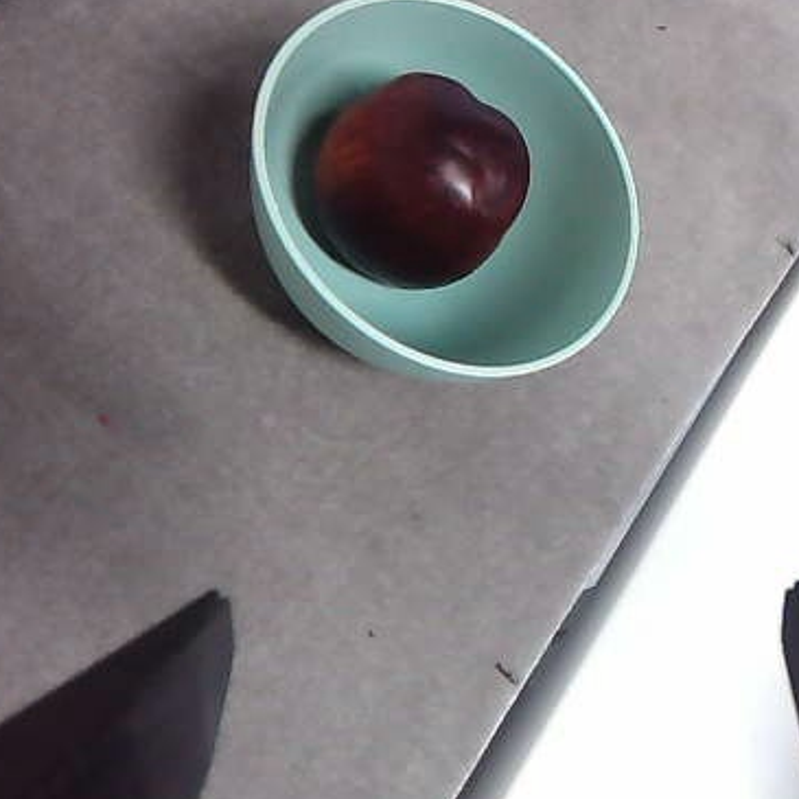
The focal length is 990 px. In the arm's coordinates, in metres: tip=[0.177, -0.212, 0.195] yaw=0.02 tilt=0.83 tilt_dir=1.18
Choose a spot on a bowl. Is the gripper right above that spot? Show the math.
Bowl: pixel (550, 318)
Where the gripper would land: (255, 707)
Error right in the picture ≈ 0.073 m
Error up in the picture ≈ 0.115 m
Picture right, in the arm's axes = (cos(yaw), sin(yaw)) = (cos(0.02), sin(0.02)) = (1.000, 0.020)
Picture up, in the arm's axes = (-sin(yaw), cos(yaw)) = (-0.020, 1.000)
Move = error right · picture right + error up · picture up = 0.073 · (1.000, 0.020) + 0.115 · (-0.020, 1.000) = (0.071, 0.116) m
New position = tip + move = (0.177, -0.212) + (0.071, 0.116) = (0.248, -0.096) m
Distance to move = √(0.071² + 0.116²) = 0.136 m
Lined up (within 0.02 m)? 0.136 ≥ 0.02, so no
